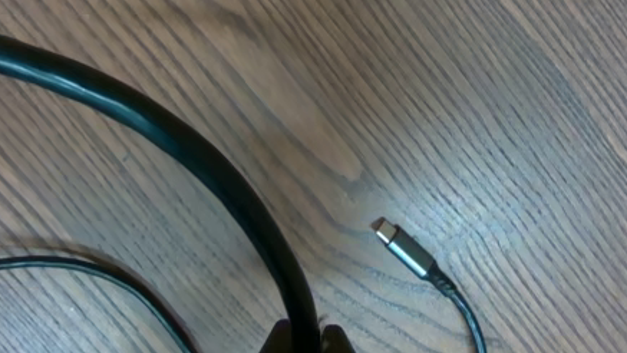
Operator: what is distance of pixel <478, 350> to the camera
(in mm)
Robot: 209 millimetres
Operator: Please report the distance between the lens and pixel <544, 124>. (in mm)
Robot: 199 millimetres
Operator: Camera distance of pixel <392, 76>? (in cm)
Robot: 19.9 centimetres
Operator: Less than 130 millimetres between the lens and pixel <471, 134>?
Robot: no
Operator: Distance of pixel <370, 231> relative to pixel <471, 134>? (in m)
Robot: 0.060 metres
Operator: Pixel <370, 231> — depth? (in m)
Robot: 0.206 metres
